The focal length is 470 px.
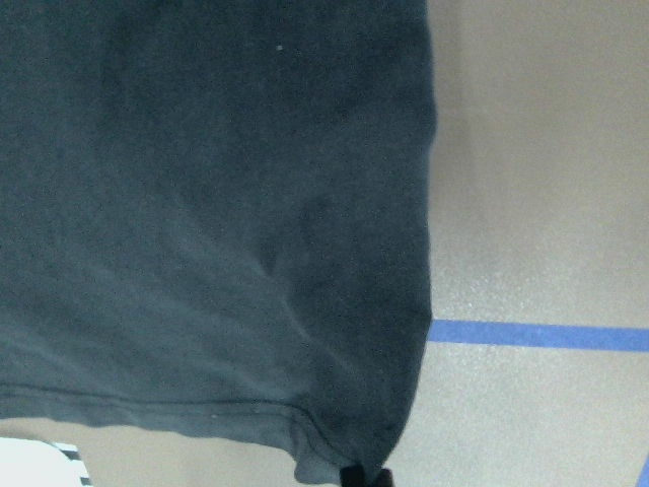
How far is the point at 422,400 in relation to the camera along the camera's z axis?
0.19 m

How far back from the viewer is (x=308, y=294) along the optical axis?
161mm

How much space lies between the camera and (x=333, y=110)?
13.7 centimetres

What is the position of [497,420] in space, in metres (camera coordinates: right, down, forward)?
(0.070, 0.073, 0.191)

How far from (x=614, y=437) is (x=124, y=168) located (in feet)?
0.70

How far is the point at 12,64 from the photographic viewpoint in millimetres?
145

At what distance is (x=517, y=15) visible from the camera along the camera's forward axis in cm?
12.6

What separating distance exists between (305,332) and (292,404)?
43 millimetres

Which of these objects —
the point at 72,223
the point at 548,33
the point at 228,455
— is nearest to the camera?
the point at 548,33

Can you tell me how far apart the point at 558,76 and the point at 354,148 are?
0.06 metres

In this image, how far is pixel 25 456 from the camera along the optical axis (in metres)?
0.23

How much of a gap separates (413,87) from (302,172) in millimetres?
41

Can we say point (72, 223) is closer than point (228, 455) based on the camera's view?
Yes

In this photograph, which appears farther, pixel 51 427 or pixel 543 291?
pixel 51 427

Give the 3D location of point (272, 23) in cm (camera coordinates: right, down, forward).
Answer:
(-1.5, -6.2, 13.3)

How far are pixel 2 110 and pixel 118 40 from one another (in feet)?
0.16

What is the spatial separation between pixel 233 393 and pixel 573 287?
0.14 m

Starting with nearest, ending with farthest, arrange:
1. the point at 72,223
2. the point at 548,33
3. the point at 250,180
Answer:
the point at 548,33
the point at 250,180
the point at 72,223

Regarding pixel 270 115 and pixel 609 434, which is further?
pixel 609 434

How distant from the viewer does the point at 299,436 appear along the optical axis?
19.5 cm

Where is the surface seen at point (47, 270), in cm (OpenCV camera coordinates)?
(-10.8, 1.1, 18.2)

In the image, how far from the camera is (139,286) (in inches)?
7.01

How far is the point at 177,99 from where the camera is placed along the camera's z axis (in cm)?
14.5
